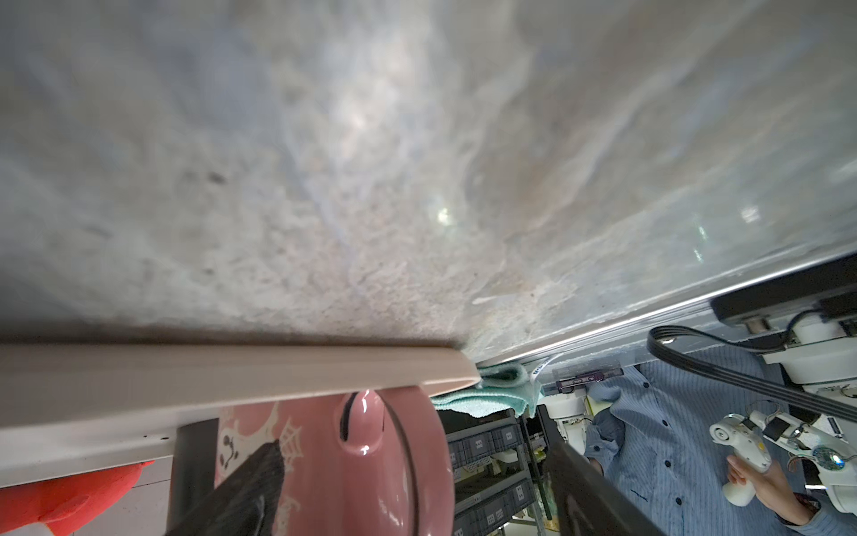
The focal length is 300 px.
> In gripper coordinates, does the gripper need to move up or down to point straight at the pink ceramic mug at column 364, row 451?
down
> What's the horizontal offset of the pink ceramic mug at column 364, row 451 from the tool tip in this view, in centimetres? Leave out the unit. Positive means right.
-2
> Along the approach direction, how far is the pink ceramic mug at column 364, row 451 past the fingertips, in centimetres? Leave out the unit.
2
